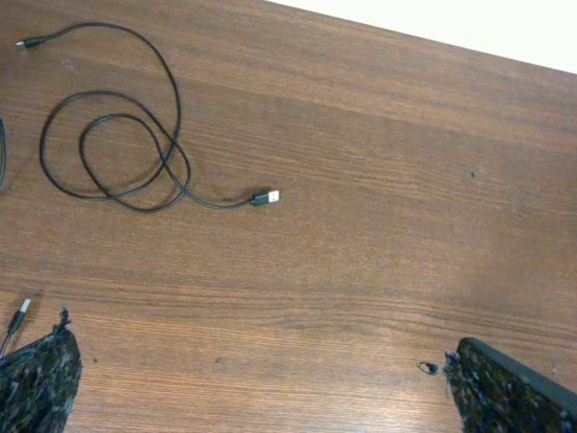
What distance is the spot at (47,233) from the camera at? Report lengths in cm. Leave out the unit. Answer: 37.5
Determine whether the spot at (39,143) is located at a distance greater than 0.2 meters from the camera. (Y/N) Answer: Y
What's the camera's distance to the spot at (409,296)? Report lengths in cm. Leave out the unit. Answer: 44.9
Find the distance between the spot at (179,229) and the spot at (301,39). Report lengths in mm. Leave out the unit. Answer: 303
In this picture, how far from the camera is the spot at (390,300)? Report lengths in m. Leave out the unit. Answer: 0.442
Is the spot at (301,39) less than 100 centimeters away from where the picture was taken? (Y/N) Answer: Y
